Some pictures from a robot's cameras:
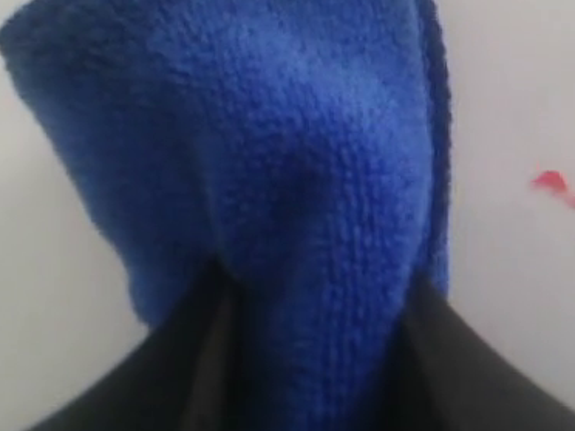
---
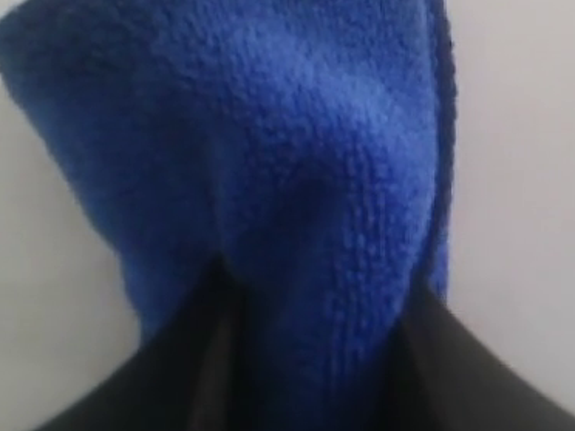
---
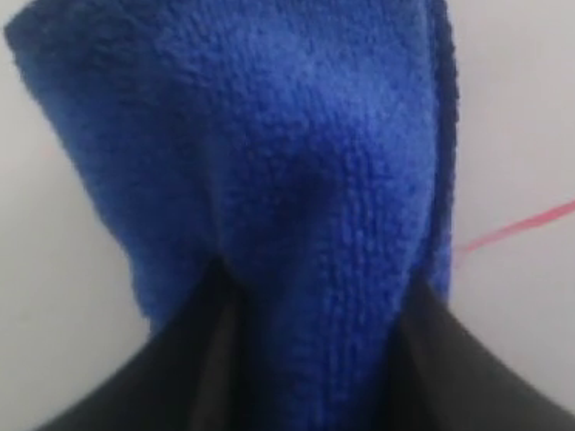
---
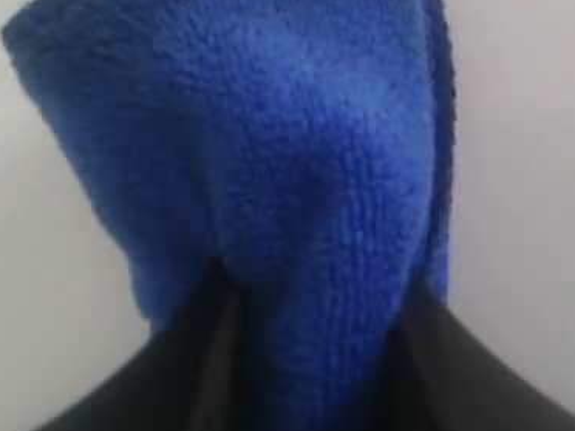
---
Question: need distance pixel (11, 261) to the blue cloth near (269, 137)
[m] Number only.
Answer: 0.107

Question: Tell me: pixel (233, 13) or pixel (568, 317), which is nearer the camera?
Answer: pixel (233, 13)

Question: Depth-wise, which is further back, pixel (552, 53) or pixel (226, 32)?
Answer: pixel (552, 53)

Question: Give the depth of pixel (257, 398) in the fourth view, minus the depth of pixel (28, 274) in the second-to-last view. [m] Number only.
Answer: -0.065

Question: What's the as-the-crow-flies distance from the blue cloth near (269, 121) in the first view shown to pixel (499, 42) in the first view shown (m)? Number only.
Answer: 0.065

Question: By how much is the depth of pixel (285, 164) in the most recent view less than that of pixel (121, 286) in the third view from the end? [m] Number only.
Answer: 0.050

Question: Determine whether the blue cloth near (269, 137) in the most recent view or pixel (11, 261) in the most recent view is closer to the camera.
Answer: blue cloth near (269, 137) in the most recent view

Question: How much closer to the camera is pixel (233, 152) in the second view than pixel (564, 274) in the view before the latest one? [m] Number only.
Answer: 0.052

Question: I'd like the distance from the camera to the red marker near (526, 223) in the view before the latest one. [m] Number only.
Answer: 0.154

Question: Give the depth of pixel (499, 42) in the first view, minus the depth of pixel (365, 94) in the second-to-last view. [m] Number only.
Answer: 0.040

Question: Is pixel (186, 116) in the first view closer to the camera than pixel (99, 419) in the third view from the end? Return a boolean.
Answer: false

